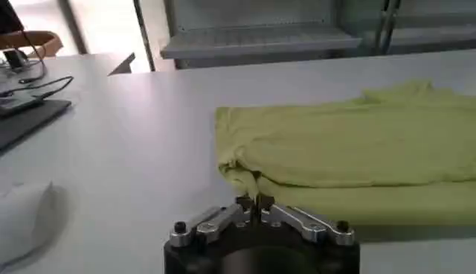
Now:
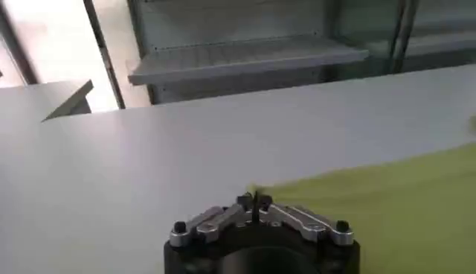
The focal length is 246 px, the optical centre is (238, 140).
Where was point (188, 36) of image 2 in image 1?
[211, 19]
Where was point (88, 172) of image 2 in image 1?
[138, 101]
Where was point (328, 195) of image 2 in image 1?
[258, 115]
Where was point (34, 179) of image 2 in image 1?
[110, 102]
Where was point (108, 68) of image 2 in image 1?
[145, 44]
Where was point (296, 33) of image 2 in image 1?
[306, 20]
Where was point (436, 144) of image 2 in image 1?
[335, 99]
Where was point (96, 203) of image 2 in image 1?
[143, 112]
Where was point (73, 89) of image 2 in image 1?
[123, 57]
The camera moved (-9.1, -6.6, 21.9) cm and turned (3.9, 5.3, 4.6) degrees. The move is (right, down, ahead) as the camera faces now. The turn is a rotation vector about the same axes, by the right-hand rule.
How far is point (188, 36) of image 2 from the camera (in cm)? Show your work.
Match in image 1: (211, 19)
Lens distortion: small
With the camera's turn undone = (211, 19) rotated by (-3.9, -5.3, -4.6) degrees = (180, 41)
Disparity in x = 180 - 188 = -8 px, too small to triangulate
Depth by eye: about 116.2 cm
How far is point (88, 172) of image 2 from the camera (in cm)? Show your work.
Match in image 1: (138, 101)
Lens distortion: small
With the camera's turn undone = (138, 101) rotated by (-3.9, -5.3, -4.6) degrees = (109, 126)
Disparity in y = 126 - 172 = -46 px
Pixels from centre = 126 - 140 = -14 px
Depth = (focal length * move down - pixels from centre * move ahead) / disparity = (246 * (-6.6) - (-14) * 21.9) / (-46) = (-1623.6 - (-306.6)) / (-46) = -1317 / (-46) = 28.6 cm
